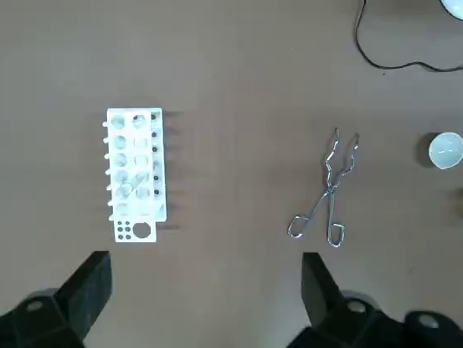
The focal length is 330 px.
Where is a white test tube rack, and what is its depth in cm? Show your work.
Position in the image: (133, 175)
Edges: (132, 108), (138, 241)
Span in pixels = √((138 - 132)² + (241 - 108)²) = 133 px
Physical span ≈ 22.5 cm
Distance = focal length × physical span / span in pixels = 330 × 22.5 / 133 = 55.8 cm
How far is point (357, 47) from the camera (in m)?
0.583
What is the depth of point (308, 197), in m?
0.633
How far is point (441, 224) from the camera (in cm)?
63.9
